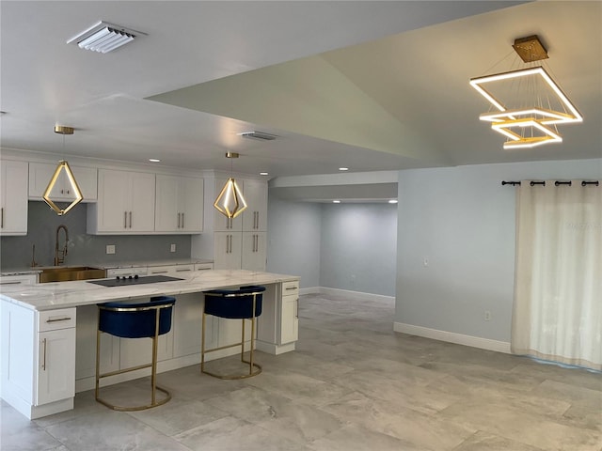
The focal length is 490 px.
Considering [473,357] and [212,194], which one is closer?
[473,357]

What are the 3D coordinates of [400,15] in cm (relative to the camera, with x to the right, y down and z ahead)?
(38, -80, 185)

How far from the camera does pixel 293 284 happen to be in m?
5.89

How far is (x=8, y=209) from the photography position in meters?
5.66

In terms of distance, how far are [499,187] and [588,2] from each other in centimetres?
328

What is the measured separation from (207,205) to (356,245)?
12.0ft

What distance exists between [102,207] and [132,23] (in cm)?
498

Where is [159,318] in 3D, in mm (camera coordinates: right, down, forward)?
(-1206, 789, 4152)

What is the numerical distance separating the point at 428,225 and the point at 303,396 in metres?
3.45

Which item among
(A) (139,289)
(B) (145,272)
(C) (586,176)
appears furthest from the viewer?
(B) (145,272)

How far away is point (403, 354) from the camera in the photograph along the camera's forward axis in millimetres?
5949

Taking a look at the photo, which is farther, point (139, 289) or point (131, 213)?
point (131, 213)

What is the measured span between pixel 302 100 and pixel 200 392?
9.18 feet

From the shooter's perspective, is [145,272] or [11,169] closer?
[11,169]

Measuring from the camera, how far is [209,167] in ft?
24.0

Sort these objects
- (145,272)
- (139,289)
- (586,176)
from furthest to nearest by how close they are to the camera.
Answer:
(145,272)
(586,176)
(139,289)

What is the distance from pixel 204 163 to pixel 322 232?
4.57m

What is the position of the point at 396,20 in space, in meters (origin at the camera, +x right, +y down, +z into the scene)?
(0.37, -0.80, 1.89)

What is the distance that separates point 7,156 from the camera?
18.5 feet

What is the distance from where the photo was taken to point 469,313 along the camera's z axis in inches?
255

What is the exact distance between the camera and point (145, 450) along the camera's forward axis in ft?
10.9

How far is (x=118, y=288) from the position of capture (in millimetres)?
4438

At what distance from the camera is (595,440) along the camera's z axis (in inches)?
147
